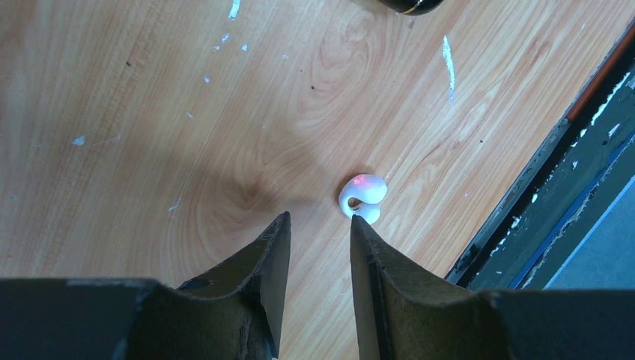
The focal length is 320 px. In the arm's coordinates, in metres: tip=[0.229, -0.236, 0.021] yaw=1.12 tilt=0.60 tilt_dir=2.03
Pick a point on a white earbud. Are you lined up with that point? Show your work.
White earbud: at (363, 196)
Going straight down, the gripper lands at: (308, 206)
Offset right in the image ≈ 0.027 m
Offset up in the image ≈ 0.004 m
Image right, in the arm's axes = (cos(yaw), sin(yaw)) = (cos(1.12), sin(1.12)) = (0.436, 0.900)
Image up, in the arm's axes = (-sin(yaw), cos(yaw)) = (-0.900, 0.436)
Move = offset right × image right + offset up × image up = 0.027 × (0.436, 0.900) + 0.004 × (-0.900, 0.436) = (0.008, 0.026) m
Goal = tip + move = (0.229, -0.236) + (0.008, 0.026) = (0.237, -0.210) m
Length of the move = √(0.008² + 0.026²) = 0.027 m
Lined up (within 0.02 m)? 0.027 ≥ 0.02, so no
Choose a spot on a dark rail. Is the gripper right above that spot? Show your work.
Dark rail: at (570, 150)
Going straight down, the gripper lands at: (308, 206)
Offset right in the image ≈ 0.215 m
Offset up in the image ≈ 0.003 m
Image right, in the arm's axes = (cos(yaw), sin(yaw)) = (cos(1.12), sin(1.12)) = (0.436, 0.900)
Image up, in the arm's axes = (-sin(yaw), cos(yaw)) = (-0.900, 0.436)
Move = offset right × image right + offset up × image up = 0.215 × (0.436, 0.900) + 0.003 × (-0.900, 0.436) = (0.091, 0.195) m
Goal = tip + move = (0.229, -0.236) + (0.091, 0.195) = (0.320, -0.041) m
Length of the move = √(0.091² + 0.195²) = 0.215 m
Lined up (within 0.02 m)? 0.215 ≥ 0.02, so no
